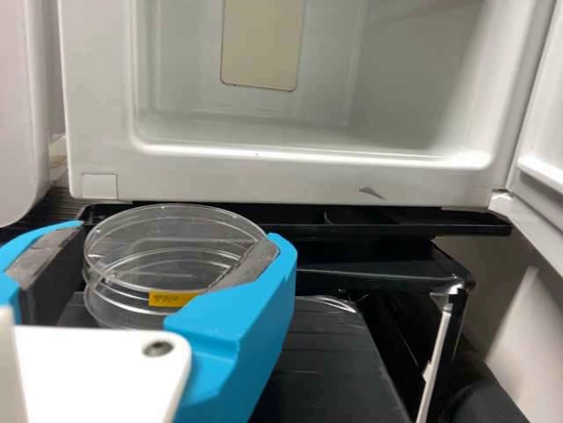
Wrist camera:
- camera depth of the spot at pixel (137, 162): 0.245 m
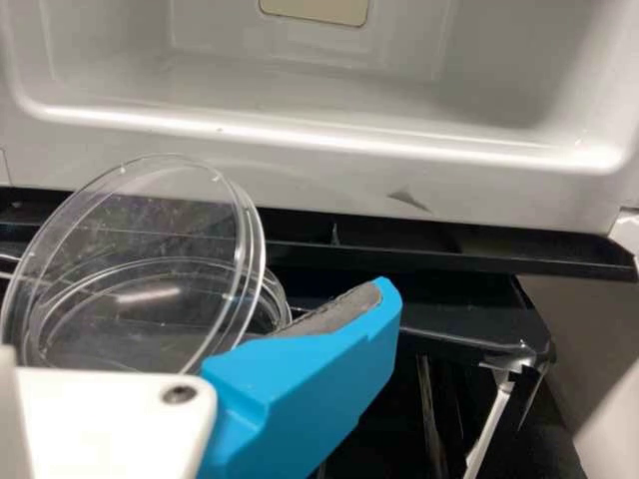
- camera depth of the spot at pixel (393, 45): 0.437 m
